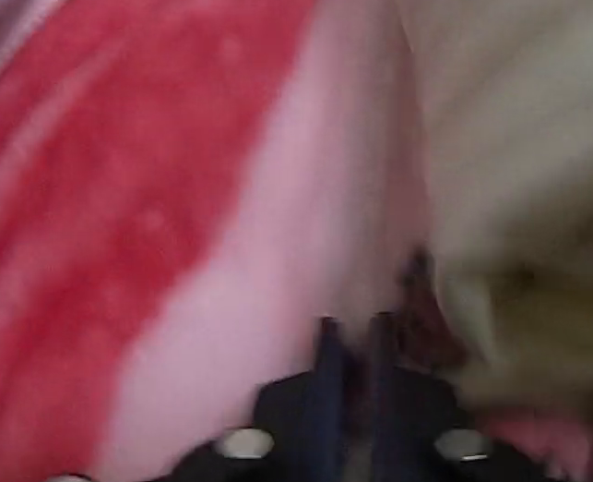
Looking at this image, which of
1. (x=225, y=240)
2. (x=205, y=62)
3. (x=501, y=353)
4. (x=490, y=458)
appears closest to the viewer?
(x=490, y=458)

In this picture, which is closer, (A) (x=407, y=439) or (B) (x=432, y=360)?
(A) (x=407, y=439)

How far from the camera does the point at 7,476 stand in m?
0.120

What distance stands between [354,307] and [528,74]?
0.072 metres

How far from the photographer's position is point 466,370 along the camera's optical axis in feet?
0.375

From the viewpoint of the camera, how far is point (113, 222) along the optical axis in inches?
6.17

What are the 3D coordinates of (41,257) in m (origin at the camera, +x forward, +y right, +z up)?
(0.153, -0.074, -0.006)

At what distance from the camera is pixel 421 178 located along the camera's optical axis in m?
0.155

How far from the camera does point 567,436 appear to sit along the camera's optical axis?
113 millimetres

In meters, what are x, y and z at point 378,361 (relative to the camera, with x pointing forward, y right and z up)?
(0.109, 0.016, -0.024)

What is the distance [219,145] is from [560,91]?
10.8 centimetres

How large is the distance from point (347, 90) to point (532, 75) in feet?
0.299

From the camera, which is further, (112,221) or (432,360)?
(112,221)

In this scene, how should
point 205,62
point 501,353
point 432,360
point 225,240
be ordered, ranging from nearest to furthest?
point 501,353, point 432,360, point 225,240, point 205,62

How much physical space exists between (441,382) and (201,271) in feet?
0.237

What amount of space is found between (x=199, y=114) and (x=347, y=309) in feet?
0.255

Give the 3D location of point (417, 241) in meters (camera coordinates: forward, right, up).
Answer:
(0.146, 0.031, 0.000)

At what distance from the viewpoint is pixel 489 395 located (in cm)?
11.2

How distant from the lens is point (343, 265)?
0.475 feet

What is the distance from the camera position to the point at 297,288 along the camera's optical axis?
143 mm

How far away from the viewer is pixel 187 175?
16.2cm

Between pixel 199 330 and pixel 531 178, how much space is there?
89 millimetres

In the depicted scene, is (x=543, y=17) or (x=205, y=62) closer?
(x=543, y=17)
